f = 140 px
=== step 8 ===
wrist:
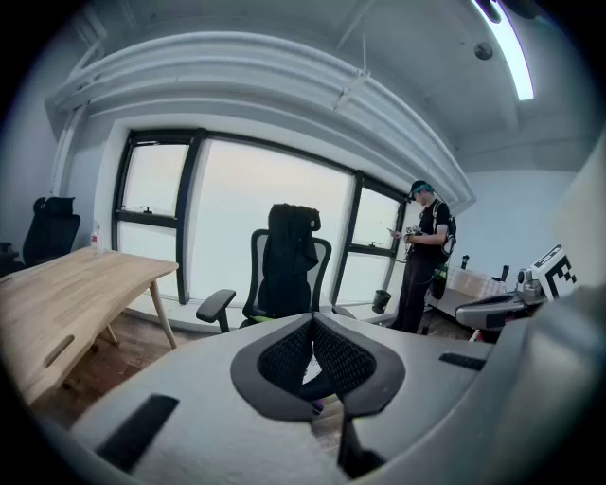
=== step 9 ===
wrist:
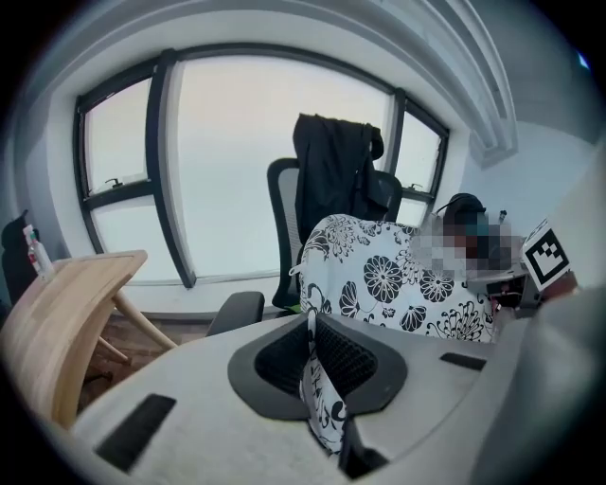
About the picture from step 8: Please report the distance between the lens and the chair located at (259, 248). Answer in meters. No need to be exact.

0.85

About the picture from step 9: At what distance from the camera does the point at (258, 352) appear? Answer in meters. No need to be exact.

0.06

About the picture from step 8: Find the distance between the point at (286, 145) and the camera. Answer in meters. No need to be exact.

1.22

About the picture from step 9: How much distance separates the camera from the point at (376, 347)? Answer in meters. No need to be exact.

0.06

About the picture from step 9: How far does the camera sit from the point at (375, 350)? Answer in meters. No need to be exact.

0.06

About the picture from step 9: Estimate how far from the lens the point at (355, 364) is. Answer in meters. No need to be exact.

0.07

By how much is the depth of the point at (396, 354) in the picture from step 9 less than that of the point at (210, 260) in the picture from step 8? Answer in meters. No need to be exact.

1.18

